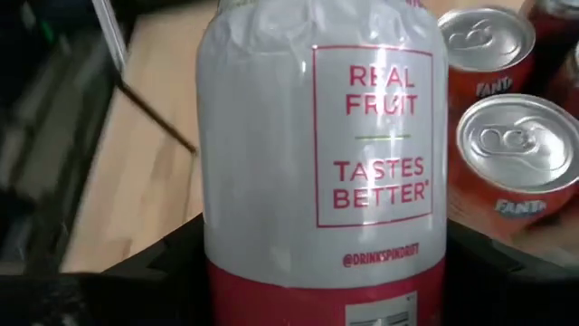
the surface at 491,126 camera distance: 6 inches
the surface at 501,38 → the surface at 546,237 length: 5 inches
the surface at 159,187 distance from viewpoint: 15 inches
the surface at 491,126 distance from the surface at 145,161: 16 inches
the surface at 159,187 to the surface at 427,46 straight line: 15 inches
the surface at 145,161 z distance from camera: 16 inches
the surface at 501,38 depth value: 6 inches
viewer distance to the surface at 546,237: 7 inches
